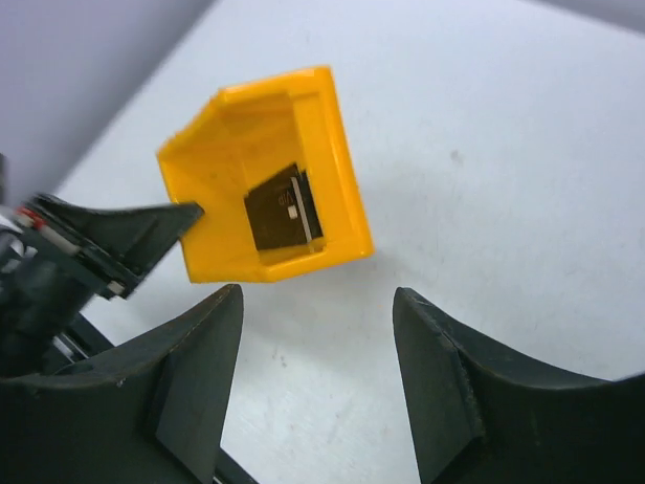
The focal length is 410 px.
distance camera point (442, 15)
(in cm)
Roughly 57.3 centimetres.

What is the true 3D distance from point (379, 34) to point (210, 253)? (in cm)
42.2 centimetres or so.

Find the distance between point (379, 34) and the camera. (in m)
Roughly 0.586 metres from the viewpoint.

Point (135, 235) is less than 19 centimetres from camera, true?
No.

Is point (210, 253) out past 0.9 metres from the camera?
No.

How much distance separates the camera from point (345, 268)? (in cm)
About 49.0 centimetres from the camera.

